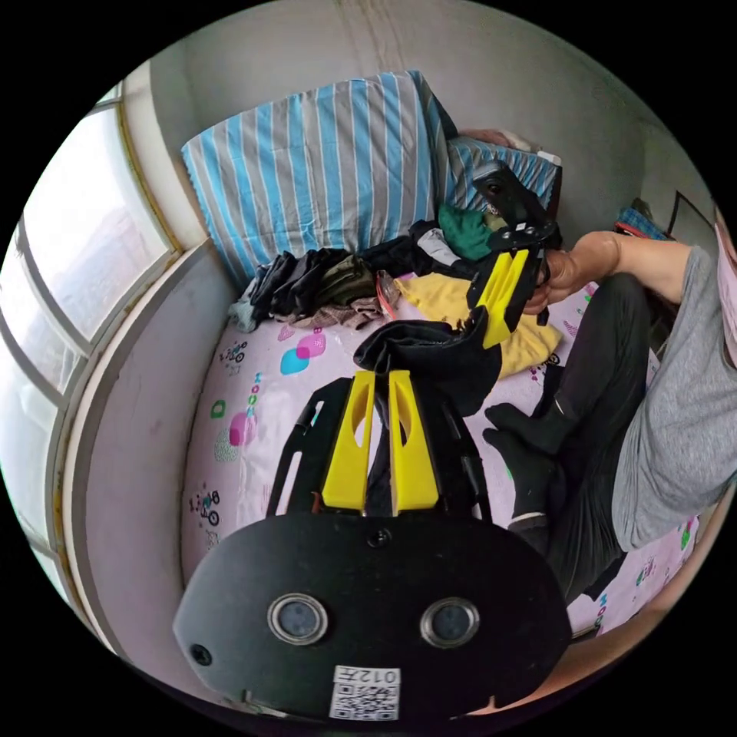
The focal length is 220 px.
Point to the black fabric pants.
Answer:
[430,361]

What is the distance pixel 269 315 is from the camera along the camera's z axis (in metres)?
1.231

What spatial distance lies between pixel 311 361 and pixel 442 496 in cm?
101.4

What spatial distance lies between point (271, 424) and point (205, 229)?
142.6cm

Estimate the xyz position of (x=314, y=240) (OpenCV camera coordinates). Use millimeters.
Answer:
(-368, -860, 1205)

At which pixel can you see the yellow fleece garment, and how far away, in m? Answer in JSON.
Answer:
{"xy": [453, 303], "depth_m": 0.931}

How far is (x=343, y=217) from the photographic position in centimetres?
109.6

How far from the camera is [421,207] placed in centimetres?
108.1

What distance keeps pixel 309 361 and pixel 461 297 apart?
0.784 metres

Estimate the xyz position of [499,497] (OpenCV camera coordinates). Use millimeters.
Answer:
(426, 406, 580)

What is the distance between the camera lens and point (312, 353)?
3.447 ft

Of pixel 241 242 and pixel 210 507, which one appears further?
pixel 241 242

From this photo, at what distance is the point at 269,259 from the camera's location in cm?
124.3

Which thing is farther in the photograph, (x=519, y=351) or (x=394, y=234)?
(x=394, y=234)

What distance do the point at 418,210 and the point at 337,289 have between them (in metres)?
0.746

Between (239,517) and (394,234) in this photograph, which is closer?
(239,517)

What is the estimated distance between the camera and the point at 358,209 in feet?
3.488

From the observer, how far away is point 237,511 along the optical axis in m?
0.666

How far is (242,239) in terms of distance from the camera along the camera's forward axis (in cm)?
111.3
